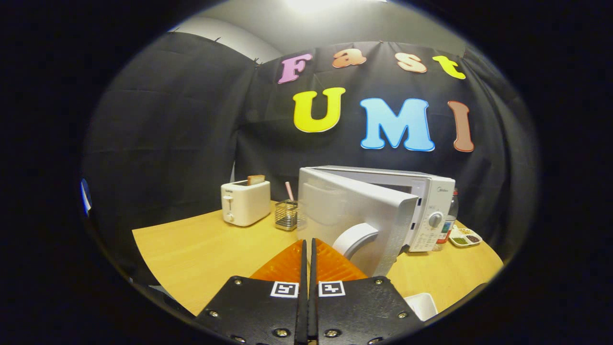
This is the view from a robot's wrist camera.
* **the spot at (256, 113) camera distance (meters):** 0.937
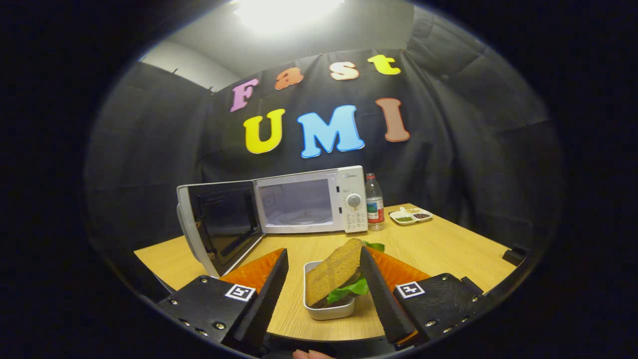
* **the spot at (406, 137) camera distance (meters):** 0.768
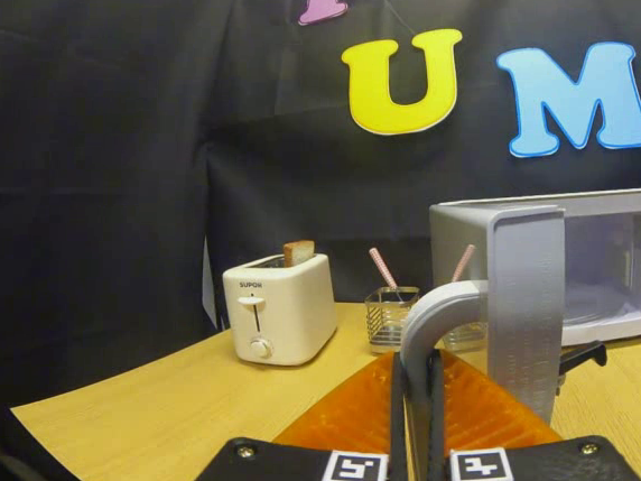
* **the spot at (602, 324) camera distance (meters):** 0.372
